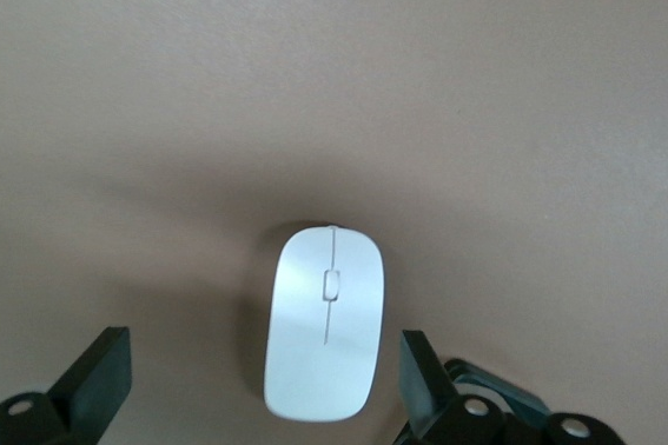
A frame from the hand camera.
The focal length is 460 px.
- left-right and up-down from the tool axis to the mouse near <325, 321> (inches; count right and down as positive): (1.0, 0.9)
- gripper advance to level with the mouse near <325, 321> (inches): 2.6
